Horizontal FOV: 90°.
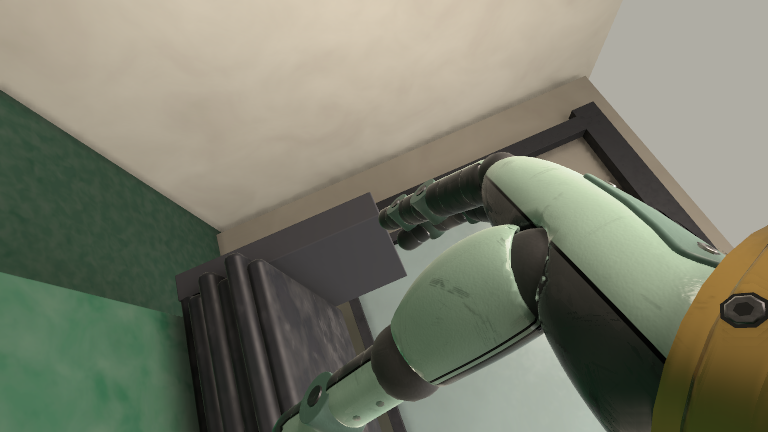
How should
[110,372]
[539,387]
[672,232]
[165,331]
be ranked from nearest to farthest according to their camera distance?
[672,232]
[110,372]
[165,331]
[539,387]

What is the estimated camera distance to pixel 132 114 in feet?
5.265

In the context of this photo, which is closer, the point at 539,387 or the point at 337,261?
the point at 337,261

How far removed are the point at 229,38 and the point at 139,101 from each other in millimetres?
461

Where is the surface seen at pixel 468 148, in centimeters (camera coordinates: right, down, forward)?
(53.2, -42.5, 243.7)

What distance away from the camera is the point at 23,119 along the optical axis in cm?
138.0

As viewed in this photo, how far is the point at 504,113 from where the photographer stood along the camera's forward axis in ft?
8.181

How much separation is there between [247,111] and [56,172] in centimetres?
76.1

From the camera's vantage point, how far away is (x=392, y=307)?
1525 millimetres

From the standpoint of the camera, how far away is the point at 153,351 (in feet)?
1.456

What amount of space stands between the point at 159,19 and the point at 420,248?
4.129ft

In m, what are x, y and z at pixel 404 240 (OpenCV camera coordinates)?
(0.010, 0.012, 0.186)

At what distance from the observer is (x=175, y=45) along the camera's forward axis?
1429 millimetres

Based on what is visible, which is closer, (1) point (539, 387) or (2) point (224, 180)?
(1) point (539, 387)

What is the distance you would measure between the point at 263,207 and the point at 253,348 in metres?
2.200

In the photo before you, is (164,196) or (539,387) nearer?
(539,387)

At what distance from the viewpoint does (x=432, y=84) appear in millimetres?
2118

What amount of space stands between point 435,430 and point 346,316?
0.920 m

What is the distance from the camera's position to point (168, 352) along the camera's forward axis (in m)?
0.467

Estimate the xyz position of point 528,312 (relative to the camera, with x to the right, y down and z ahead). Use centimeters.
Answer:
(2.8, 1.8, 7.4)

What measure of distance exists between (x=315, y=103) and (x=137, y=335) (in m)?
1.647

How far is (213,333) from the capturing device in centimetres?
46.6

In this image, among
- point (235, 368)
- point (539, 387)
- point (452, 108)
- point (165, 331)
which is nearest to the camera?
point (235, 368)
